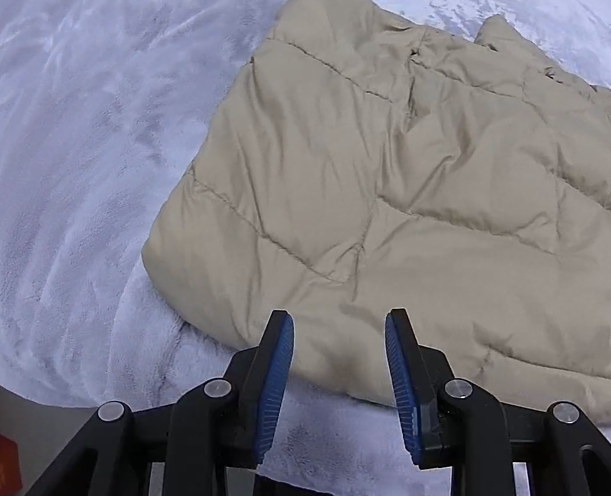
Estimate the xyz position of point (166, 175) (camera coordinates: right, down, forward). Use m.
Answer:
(-0.096, -0.048, 0.230)

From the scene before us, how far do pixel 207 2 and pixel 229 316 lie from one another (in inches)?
11.22

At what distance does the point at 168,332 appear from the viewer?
7.87 inches

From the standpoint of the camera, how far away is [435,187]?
0.20 m

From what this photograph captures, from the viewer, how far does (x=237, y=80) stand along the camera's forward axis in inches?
7.84

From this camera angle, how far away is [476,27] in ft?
1.09

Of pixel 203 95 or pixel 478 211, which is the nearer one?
pixel 478 211

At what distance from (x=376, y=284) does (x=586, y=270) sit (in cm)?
14.7

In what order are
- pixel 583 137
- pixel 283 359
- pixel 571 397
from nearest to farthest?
pixel 283 359, pixel 571 397, pixel 583 137

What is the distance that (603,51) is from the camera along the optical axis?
35.0cm

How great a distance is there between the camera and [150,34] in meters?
0.26

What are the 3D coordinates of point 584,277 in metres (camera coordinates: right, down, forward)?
(0.180, 0.022, 0.184)

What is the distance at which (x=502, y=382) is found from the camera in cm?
17.0

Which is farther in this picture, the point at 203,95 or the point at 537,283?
the point at 203,95

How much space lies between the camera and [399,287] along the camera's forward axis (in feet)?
0.61

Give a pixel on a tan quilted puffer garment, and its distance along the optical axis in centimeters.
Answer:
[441, 203], 20.3 centimeters

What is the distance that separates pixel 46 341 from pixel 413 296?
0.784ft

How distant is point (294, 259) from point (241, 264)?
2.8 centimetres

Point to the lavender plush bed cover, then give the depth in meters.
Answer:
(61, 111), 0.227 meters
